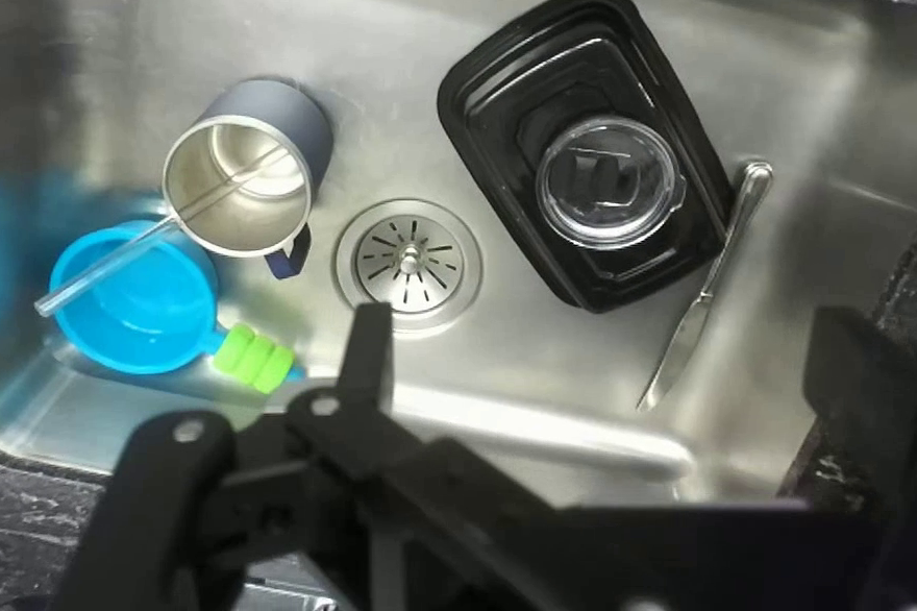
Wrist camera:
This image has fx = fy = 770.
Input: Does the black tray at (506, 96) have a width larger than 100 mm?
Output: yes
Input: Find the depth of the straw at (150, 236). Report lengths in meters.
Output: 0.545 m
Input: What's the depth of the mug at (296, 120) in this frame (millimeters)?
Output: 495 mm
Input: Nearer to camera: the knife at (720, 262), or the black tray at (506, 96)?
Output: the black tray
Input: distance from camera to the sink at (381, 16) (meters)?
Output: 0.516 m
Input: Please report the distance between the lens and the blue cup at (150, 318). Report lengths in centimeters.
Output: 59.7 cm
